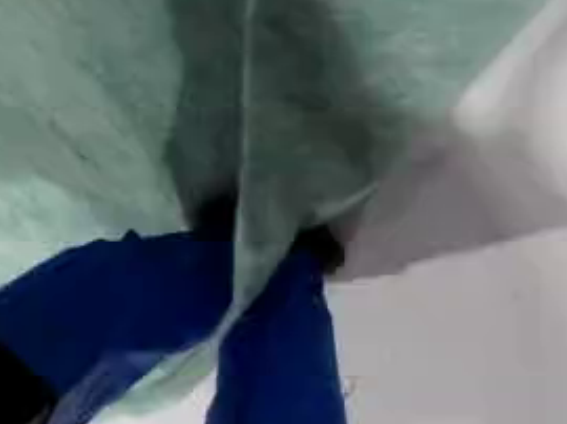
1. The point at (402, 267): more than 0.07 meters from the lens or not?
yes
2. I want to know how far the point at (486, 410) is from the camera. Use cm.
17.2 centimeters
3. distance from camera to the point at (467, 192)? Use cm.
14.3 centimeters
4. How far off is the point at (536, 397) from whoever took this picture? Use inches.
6.6 inches
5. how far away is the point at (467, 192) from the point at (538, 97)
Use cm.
1.7 centimeters
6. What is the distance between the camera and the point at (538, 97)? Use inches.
5.2 inches
